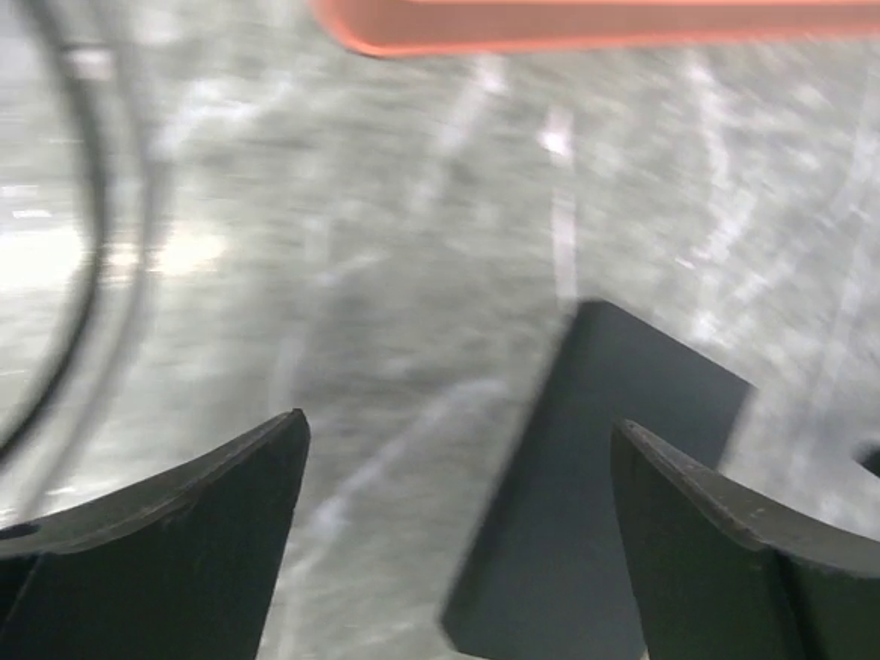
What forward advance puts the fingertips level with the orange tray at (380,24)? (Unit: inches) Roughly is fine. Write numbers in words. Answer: Six inches.
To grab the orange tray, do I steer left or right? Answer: Left.
